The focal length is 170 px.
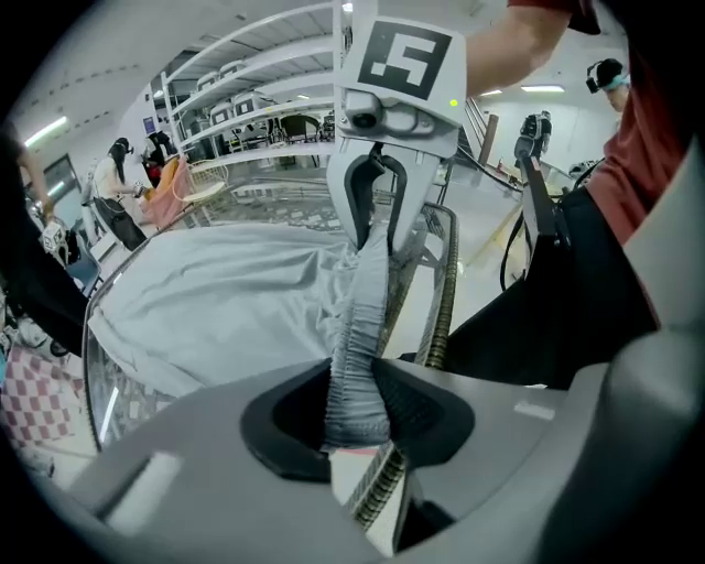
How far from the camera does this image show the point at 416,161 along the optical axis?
115 millimetres

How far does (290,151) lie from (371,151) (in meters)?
1.57

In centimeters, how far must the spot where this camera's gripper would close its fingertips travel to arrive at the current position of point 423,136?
17.6

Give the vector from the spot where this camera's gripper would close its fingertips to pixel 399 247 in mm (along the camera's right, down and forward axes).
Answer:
(38, -83, 42)

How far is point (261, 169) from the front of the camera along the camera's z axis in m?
2.17

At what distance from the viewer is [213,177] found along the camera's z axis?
1846 mm

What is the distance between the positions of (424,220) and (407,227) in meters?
0.16

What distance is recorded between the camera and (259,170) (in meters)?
2.15

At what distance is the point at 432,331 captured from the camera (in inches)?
5.29

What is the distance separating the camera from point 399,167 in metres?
0.12

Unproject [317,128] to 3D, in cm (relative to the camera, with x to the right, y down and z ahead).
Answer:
(-42.0, -193.9, 168.6)

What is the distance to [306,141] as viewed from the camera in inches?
66.94

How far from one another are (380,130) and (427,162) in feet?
0.15

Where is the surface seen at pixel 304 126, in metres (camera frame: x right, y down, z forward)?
(-0.543, -1.811, 1.520)

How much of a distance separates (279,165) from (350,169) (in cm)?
284.9

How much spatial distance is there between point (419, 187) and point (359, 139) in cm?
6.6

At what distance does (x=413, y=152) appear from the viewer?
4.43 inches

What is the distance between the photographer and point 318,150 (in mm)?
1177

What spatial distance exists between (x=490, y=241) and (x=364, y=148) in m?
1.22

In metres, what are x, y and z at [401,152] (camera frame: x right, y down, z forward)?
(0.043, -0.104, 0.115)
